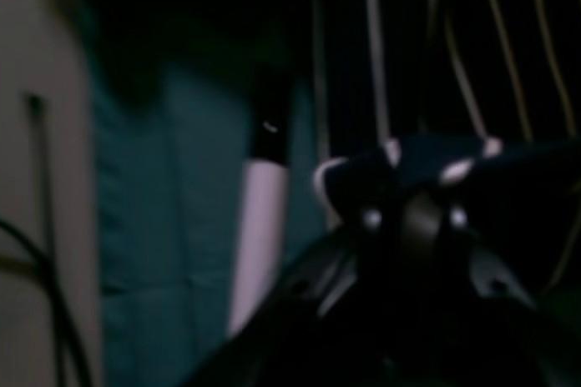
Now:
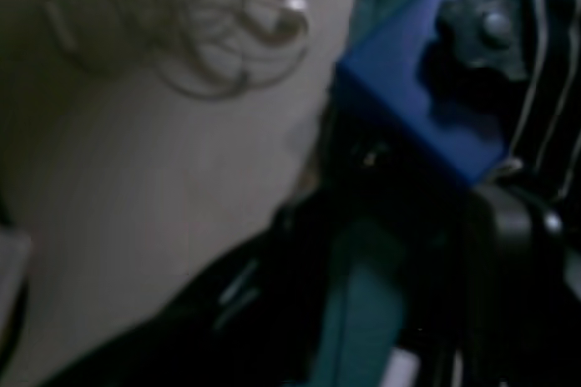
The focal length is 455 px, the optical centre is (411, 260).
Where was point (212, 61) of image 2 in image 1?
out of view
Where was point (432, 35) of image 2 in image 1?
out of view
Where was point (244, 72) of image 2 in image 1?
out of view
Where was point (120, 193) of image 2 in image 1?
out of view
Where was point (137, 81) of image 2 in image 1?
out of view
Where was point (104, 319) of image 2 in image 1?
out of view
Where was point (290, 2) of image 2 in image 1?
out of view
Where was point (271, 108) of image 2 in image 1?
out of view
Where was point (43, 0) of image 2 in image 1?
out of view
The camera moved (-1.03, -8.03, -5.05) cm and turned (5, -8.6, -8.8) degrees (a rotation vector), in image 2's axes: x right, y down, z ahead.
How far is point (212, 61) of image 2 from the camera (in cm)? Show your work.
Match in image 1: out of view, so can't triangulate
Estimated depth ≈ 27.0 cm
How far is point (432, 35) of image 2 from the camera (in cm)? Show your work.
Match in image 1: out of view, so can't triangulate
Estimated depth ≈ 23.3 cm
